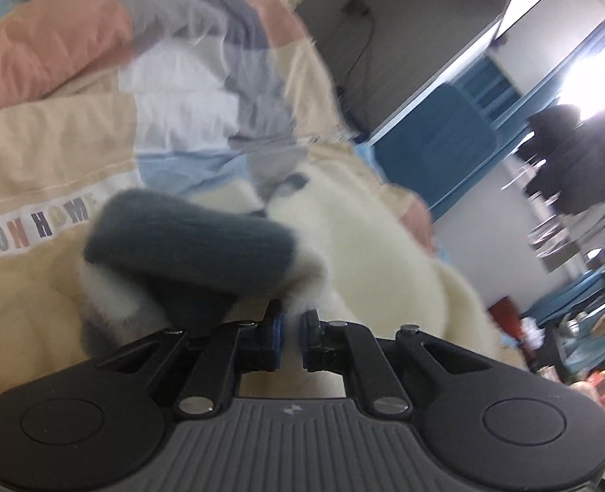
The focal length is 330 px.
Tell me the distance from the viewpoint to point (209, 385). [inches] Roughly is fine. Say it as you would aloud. three inches
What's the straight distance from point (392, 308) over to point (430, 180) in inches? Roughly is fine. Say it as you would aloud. forty-four inches
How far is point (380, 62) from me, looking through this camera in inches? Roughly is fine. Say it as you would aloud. forty-five inches
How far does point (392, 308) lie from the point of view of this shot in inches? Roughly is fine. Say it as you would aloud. ten inches
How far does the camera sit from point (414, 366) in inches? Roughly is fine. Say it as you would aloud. three inches
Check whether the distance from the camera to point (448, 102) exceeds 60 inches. no
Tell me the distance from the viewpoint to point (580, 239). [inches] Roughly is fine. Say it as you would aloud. forty-nine inches
